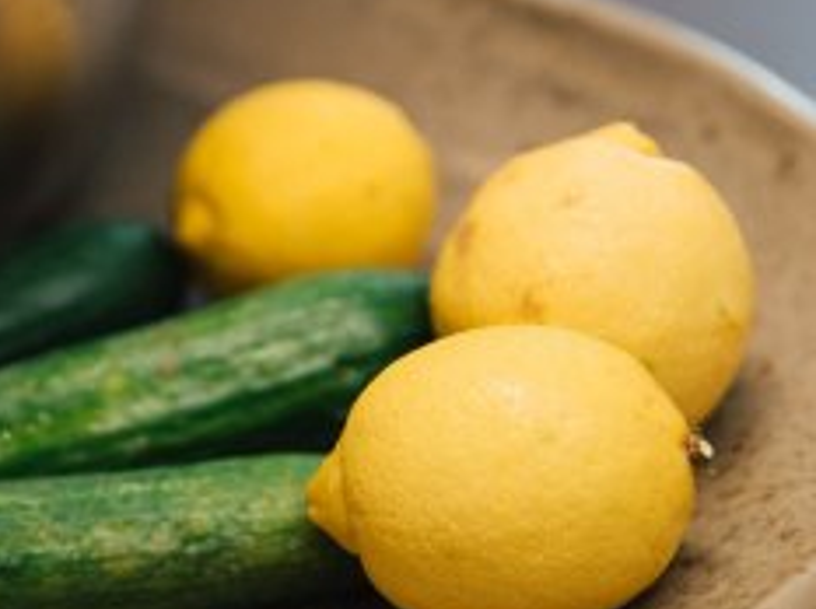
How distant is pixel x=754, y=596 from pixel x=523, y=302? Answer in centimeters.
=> About 9.0cm, straight-line.
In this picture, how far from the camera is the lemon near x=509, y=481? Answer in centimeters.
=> Close to 87.5cm.
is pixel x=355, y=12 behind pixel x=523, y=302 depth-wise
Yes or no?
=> Yes.
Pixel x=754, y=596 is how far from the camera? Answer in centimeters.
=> 89.3cm or so.
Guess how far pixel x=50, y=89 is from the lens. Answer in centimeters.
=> Roughly 104.0cm from the viewpoint.
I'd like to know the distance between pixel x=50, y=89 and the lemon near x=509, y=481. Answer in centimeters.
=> Straight line: 21.5cm.
